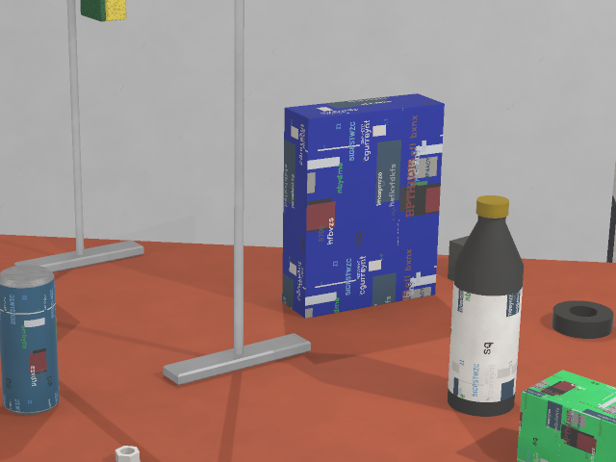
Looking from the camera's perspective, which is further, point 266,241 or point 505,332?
point 266,241

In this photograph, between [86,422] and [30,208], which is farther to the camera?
[30,208]

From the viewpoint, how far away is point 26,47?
1.935 m

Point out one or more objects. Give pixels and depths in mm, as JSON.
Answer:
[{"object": "box", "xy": [361, 202], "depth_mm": 1553}, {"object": "can", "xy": [28, 340], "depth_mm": 1291}]

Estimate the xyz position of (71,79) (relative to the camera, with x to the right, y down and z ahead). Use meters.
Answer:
(-0.278, -0.178, 1.648)

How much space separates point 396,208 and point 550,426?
0.430 metres

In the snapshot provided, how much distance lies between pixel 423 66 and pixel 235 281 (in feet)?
1.967

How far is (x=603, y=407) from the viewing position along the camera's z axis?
1.193 metres

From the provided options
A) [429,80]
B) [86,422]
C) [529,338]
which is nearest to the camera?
[86,422]

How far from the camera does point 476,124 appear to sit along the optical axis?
75.18 inches

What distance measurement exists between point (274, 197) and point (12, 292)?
0.734 m

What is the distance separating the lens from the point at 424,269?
1621 millimetres

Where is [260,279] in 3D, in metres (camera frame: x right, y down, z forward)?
(-0.057, 0.058, 1.679)

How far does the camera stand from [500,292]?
129.4 cm

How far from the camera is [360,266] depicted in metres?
1.577

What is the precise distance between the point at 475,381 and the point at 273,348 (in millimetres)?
232

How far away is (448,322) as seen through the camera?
1557 millimetres

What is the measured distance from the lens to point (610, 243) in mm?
2890
